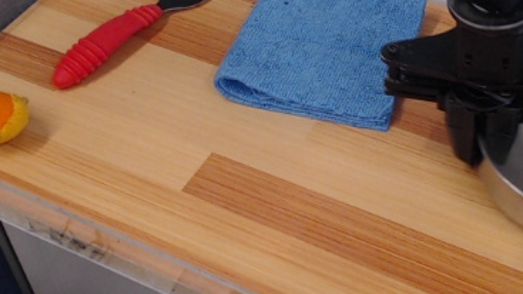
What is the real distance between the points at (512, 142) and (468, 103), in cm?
3.0
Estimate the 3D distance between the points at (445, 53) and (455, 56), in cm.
1.8
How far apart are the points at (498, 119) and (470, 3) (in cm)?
6.9
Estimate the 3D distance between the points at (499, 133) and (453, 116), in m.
0.024
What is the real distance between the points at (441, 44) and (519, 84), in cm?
4.3
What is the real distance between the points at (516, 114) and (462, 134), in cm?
3.3
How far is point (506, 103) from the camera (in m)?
0.406
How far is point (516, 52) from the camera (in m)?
0.377
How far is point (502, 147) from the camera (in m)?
0.427
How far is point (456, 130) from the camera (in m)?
0.426
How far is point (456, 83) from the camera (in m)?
0.412
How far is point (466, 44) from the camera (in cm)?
38.1
